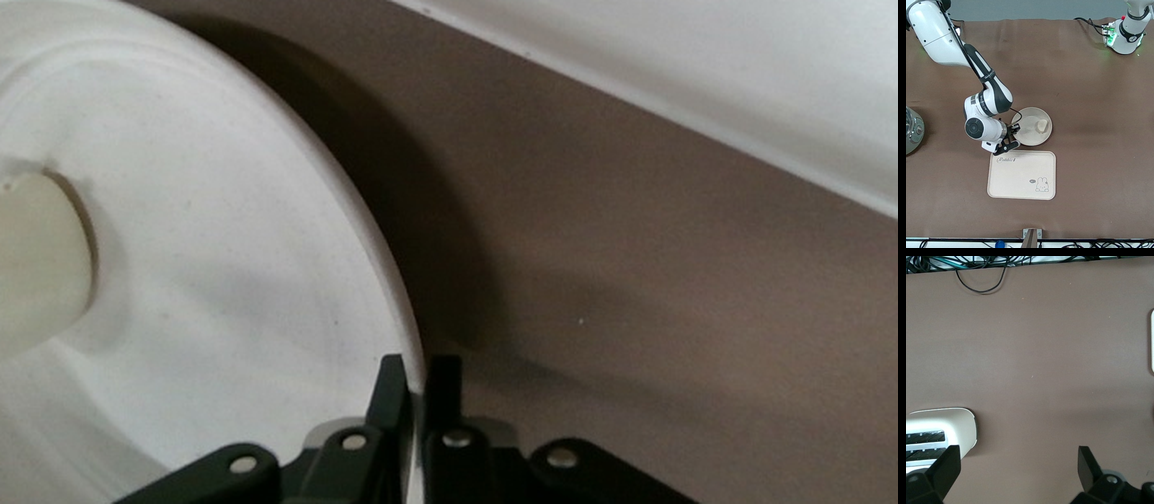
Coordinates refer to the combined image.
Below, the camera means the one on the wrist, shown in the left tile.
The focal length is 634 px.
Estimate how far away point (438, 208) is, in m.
0.156
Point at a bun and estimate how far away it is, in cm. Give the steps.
Position in the image: (3, 276)
Endpoints: (15, 176), (15, 354)
Size in pixels = 354 - 176 = 178 px
True size ≈ 5.2 cm
Depth = focal length · true size / size in pixels = 634 · 5.2 / 178 = 18.5 cm
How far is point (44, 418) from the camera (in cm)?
21.8
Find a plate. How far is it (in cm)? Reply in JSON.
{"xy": [183, 306], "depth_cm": 19.2}
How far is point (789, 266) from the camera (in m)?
0.131
